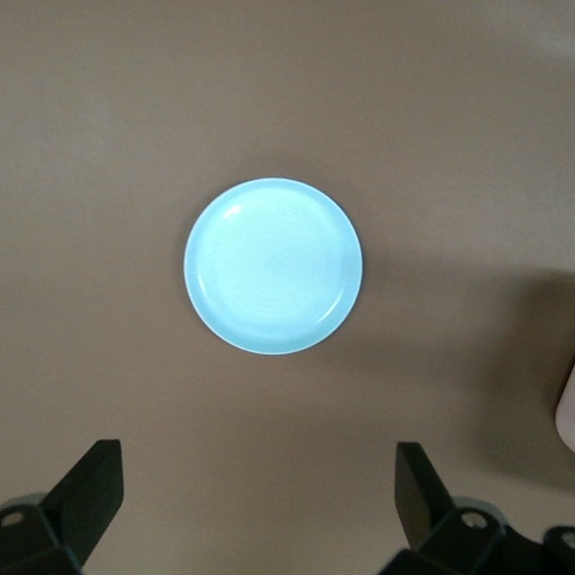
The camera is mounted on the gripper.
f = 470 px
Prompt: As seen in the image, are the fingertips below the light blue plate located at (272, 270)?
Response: Yes.

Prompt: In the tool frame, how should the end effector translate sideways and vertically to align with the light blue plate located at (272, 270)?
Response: 0.7 cm left, 5.7 cm up.

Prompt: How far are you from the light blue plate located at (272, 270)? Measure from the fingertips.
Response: Approx. 34.4 cm.

